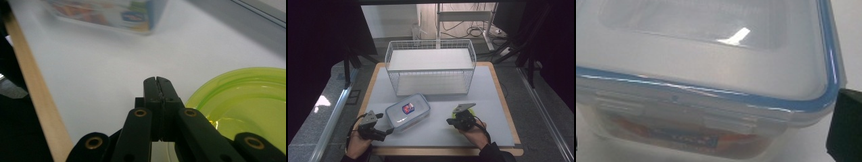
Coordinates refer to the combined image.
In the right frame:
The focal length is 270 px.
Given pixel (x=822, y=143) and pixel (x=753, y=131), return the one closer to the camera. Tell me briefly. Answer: Pixel (x=753, y=131) is closest.
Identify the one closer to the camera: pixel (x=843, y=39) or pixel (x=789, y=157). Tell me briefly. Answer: Pixel (x=789, y=157) sits closer.
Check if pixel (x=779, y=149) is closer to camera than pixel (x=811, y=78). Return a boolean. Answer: false
